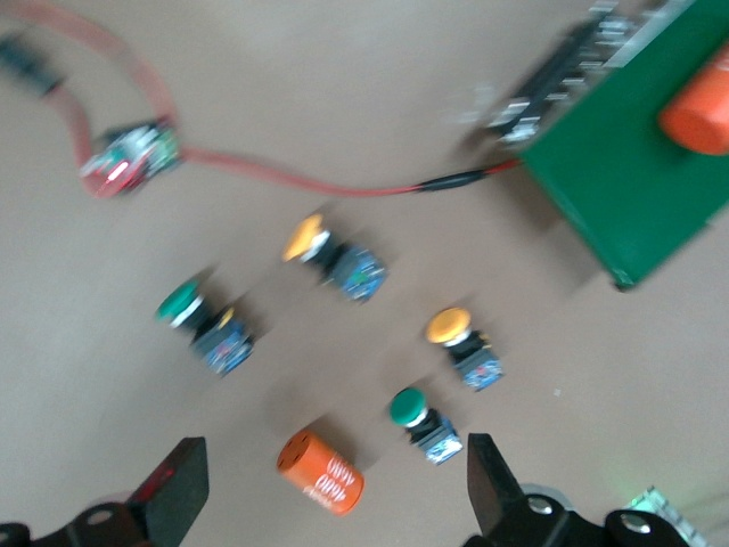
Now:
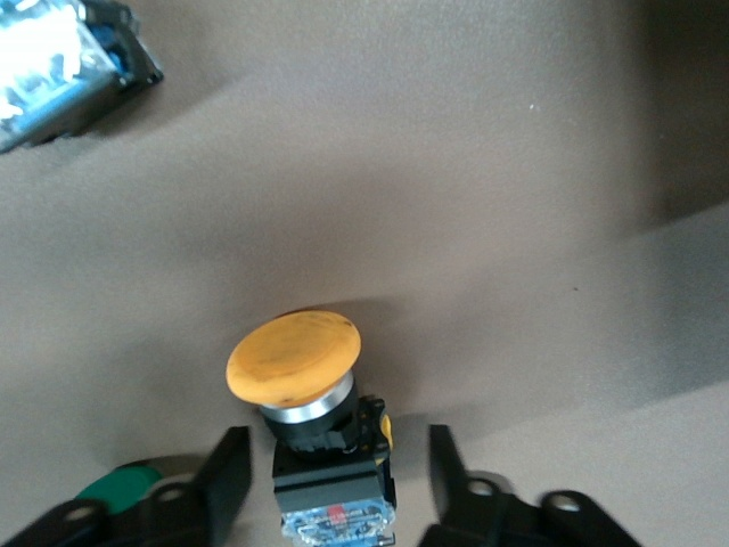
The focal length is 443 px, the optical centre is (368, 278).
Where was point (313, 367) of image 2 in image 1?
[455, 325]
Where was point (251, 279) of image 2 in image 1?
[421, 309]
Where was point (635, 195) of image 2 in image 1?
[529, 231]
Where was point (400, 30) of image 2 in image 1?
[439, 222]
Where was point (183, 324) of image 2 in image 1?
[404, 332]
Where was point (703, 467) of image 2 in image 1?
[611, 307]
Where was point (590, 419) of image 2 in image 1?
[556, 307]
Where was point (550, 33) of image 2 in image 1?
[481, 203]
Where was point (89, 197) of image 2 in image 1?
[367, 305]
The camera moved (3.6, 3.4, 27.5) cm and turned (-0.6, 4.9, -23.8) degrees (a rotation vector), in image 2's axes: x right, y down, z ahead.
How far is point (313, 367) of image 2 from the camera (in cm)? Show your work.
In image 1: (455, 325)
Lens distortion: small
Corrected for the turn = (455, 325) rotated by (0.6, -4.9, 23.8) degrees = (392, 343)
Shift in x = 392 - 313 = 79 px
Pixels from centre = 392 - 368 = 24 px
Depth = (focal length * move right - pixels from centre * move ahead) / shift = (443 * 3.6 - 24 * 27.5) / 79 = (1594.8 - 660) / 79 = 934.8 / 79 = 11.8 cm
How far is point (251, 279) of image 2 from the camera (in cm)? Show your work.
In image 1: (421, 309)
Lens distortion: small
Corrected for the turn = (421, 309) rotated by (0.6, -4.9, 23.8) degrees = (368, 315)
Shift in x = 368 - 251 = 117 px
Pixels from centre = 368 - 368 = 0 px
Depth = (focal length * move right - pixels from centre * move ahead) / shift = (443 * 3.6 - 0 * 27.5) / 117 = (1594.8 - 0) / 117 = 1594.8 / 117 = 13.6 cm
